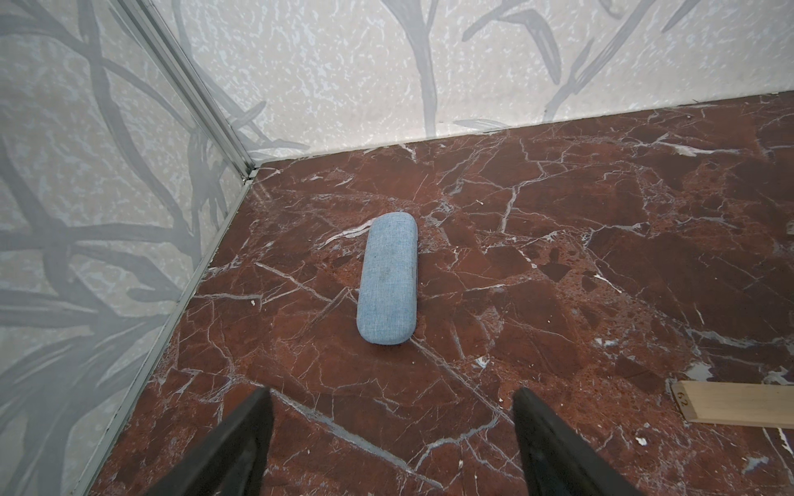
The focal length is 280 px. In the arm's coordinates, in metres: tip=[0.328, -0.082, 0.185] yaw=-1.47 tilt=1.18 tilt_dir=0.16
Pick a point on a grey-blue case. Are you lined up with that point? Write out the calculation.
Grey-blue case: pixel (388, 279)
Spot straight below the gripper: (427, 463)
Gap right in the image: about -0.026 m
Gap up in the image: about 0.145 m
Image right, in the arm's axes = (cos(yaw), sin(yaw)) = (cos(-1.47), sin(-1.47)) = (0.101, -0.995)
Image up, in the arm's axes = (-sin(yaw), cos(yaw)) = (0.995, 0.101)
Move = gap right * image right + gap up * image up = -0.026 * (0.101, -0.995) + 0.145 * (0.995, 0.101) = (0.142, 0.041) m
Goal = tip + move = (0.328, -0.082) + (0.142, 0.041) = (0.470, -0.041) m
Distance to move = sqrt(0.142^2 + 0.041^2) = 0.148 m
Lined up (within 0.02 m)? 0.148 >= 0.02, so no
